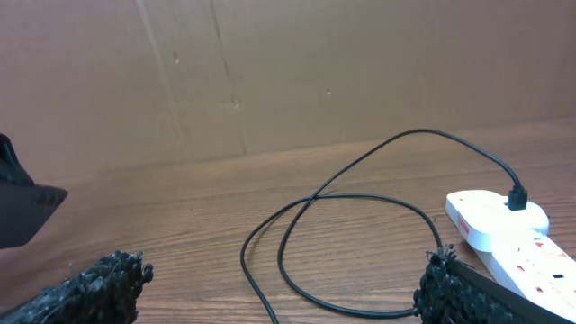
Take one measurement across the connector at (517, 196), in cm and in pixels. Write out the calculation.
Actual span ≈ 2.3 cm
Opposite edges: (517, 186), (517, 210)
Span in the image = 210 - 186 = 24 px
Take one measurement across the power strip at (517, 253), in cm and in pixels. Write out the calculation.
Actual span ≈ 6.1 cm
Opposite edges: (492, 273), (547, 231)
Span in the image = sqrt((547 - 492)^2 + (273 - 231)^2) = 69 px
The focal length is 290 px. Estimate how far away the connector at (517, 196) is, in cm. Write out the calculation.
Depth = focal length * actual span / span in the image = 290 * 2.3 / 24 = 27.8 cm
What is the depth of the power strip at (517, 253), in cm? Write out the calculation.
Depth = focal length * actual span / span in the image = 290 * 6.1 / 69 = 25.6 cm
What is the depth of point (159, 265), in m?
0.379
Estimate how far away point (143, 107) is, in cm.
63.5
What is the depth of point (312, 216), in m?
0.415
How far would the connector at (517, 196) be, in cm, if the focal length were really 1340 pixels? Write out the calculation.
Depth = focal length * actual span / span in the image = 1340 * 2.3 / 24 = 128.4 cm
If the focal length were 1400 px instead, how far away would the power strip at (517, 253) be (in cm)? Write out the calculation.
Depth = focal length * actual span / span in the image = 1400 * 6.1 / 69 = 123.8 cm
